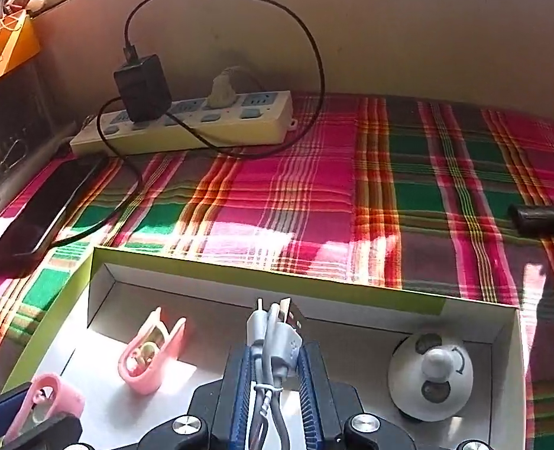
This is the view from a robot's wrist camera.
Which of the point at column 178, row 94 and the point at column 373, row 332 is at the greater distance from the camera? The point at column 178, row 94
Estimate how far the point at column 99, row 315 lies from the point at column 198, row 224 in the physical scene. 9.6 cm
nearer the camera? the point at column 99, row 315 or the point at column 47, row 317 The point at column 47, row 317
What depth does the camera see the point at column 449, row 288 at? 19.7 cm
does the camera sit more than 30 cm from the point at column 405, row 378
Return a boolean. False
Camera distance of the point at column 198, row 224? 26.2 cm
